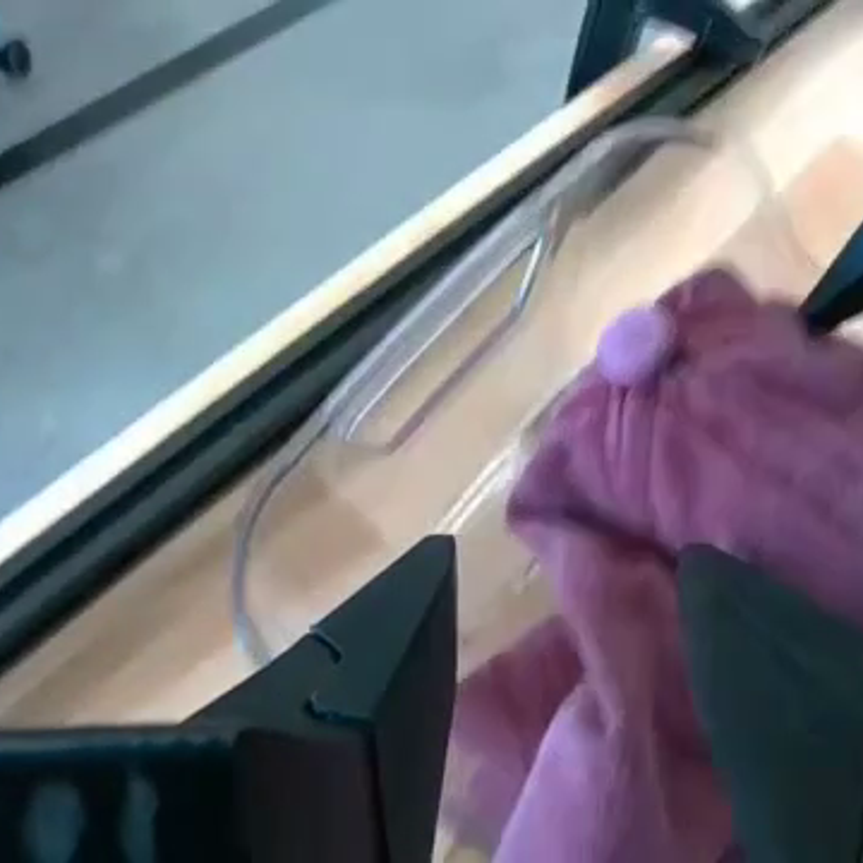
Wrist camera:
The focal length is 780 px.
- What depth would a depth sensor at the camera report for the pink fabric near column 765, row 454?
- The pink fabric near column 765, row 454 sits about 13.9 cm away.
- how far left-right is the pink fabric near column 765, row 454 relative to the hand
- Roughly 3.6 cm right for the pink fabric near column 765, row 454.
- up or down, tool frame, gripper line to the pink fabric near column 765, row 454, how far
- Estimate: 0.5 cm up.
